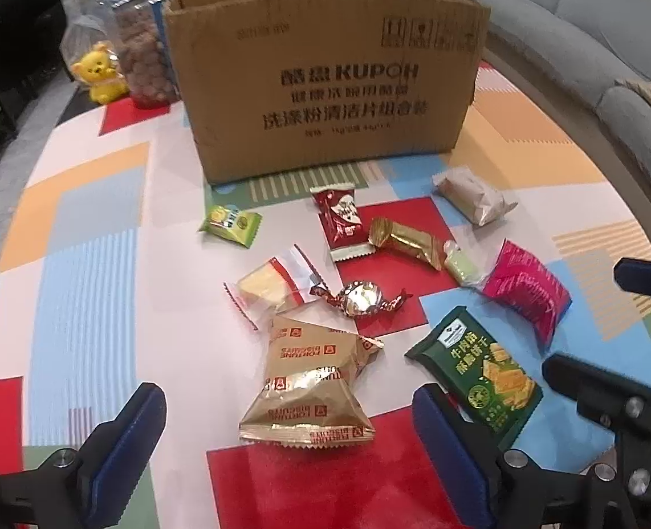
1. Can you tell how far the point at x=356, y=294 is from the camera? No need to be exact.
21 cm
2. If I'm looking through this camera, how far away is the point at x=154, y=294? No need to be exact.
22 cm
3. Which of the point at x=288, y=5 and the point at x=92, y=284 is the camera farther from?
the point at x=92, y=284
4. Quick check: how far is the point at x=455, y=40 from the point at x=154, y=294? No need to be exact.
29 cm
5. Tell me the distance from the camera to the point at x=455, y=40. No need to be exact.
21 cm
6. Please report the distance between the lens and the point at x=19, y=107. No need to be exact.
123 cm
7. How far from the camera would you say the point at x=397, y=200 is? No need to be exact.
28 cm
